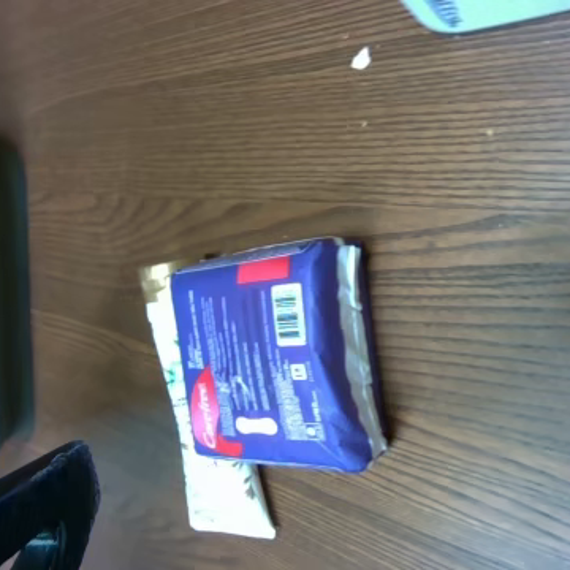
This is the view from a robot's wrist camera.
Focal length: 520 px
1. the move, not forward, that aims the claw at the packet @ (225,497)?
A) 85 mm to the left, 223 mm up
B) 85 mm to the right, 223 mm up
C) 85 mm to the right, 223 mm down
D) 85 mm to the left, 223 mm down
D
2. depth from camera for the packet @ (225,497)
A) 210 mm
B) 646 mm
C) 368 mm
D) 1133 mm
C
